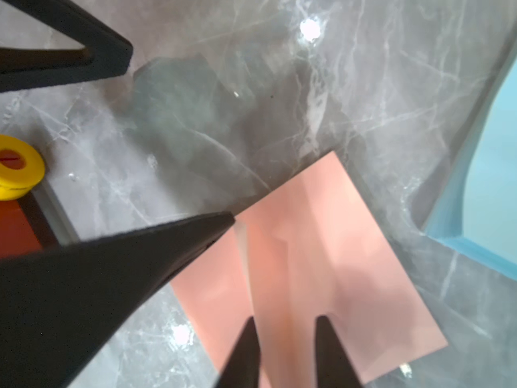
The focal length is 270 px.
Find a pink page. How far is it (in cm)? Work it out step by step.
Position in the image: (306, 261)
Opposite edges: (210, 355), (390, 247)
Span in the image = √((390 - 210)² + (355 - 247)²) = 210 px
True span ≈ 9.2 cm
Distance from the camera = focal length × true span / span in the image = 270 × 9.2 / 210 = 11.8 cm
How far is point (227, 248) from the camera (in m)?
0.117
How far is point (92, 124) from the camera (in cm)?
12.9
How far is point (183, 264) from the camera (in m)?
0.077
